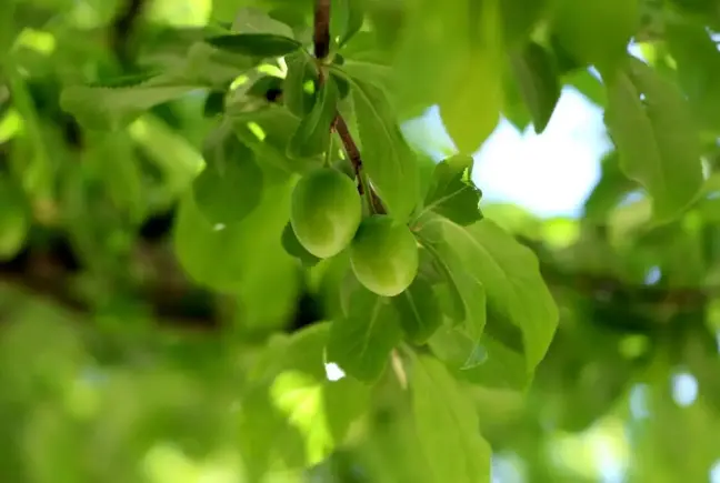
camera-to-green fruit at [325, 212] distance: 36.4 centimetres.
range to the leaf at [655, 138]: 41.1 centimetres.
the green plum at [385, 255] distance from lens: 36.2 centimetres.
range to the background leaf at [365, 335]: 39.5 centimetres.
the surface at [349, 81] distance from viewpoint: 38.5 centimetres.
